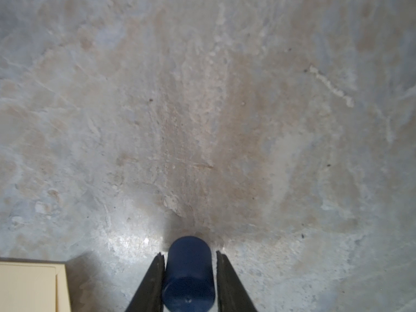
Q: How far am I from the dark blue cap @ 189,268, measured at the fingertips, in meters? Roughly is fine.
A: ~0.01 m.
